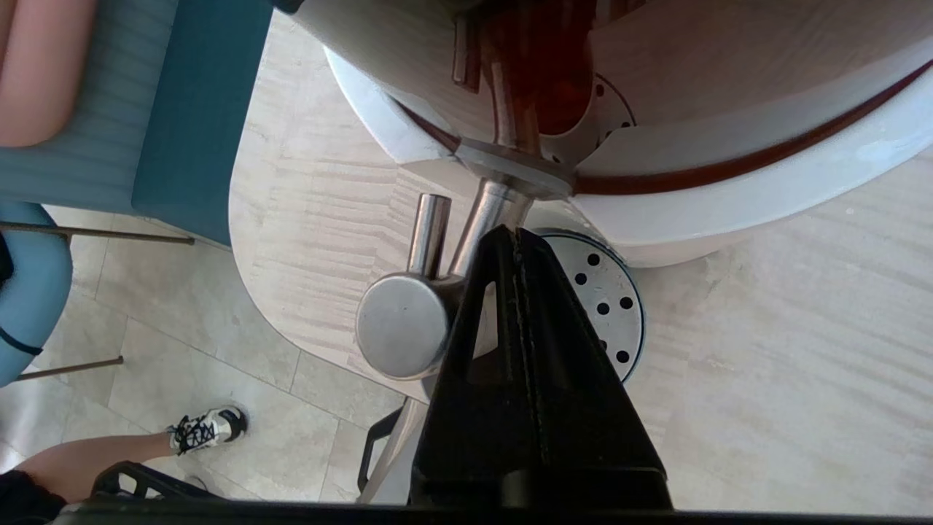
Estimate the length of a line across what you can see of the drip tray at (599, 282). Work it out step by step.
True span ≈ 8.7 cm
Edge pixels: (567, 229), (641, 353)
Span in the image = sqrt((641 - 567)^2 + (353 - 229)^2) = 144 px
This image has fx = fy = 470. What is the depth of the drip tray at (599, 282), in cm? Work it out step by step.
Distance = focal length * true span / span in the image = 470 * 8.7 / 144 = 28.4 cm
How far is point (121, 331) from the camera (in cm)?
173.4
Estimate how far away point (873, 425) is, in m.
0.274
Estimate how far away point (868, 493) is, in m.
0.274
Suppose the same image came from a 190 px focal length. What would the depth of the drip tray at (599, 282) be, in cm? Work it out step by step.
Distance = focal length * true span / span in the image = 190 * 8.7 / 144 = 11.5 cm
